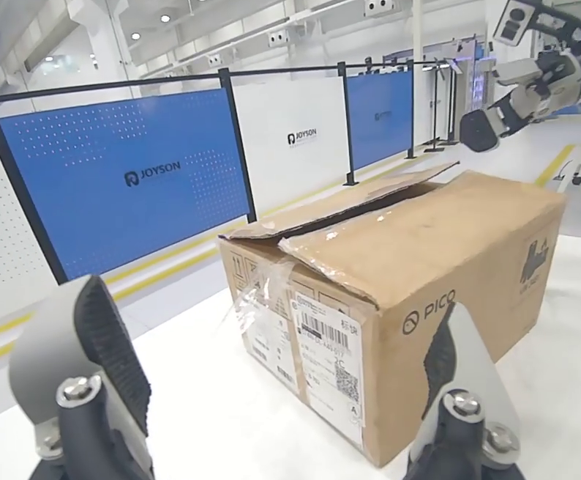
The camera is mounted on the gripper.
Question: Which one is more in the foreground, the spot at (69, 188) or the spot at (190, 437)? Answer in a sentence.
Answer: Of the spot at (69, 188) and the spot at (190, 437), nearest the camera position is the spot at (190, 437).

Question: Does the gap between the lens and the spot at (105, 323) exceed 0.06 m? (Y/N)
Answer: Y

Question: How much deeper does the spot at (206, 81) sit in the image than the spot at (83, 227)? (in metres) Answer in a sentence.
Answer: Measured from the camera, the spot at (206, 81) sits behind the spot at (83, 227) by 0.66 m.

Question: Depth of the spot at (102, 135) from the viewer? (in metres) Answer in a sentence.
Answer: The distance between the lens and the spot at (102, 135) is 2.04 m.

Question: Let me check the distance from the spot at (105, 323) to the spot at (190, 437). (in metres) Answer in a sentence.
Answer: Taking depth into account, the spot at (105, 323) and the spot at (190, 437) are 0.29 m apart.

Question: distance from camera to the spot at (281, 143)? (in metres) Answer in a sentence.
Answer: The z-distance from the camera to the spot at (281, 143) is 3.10 m.

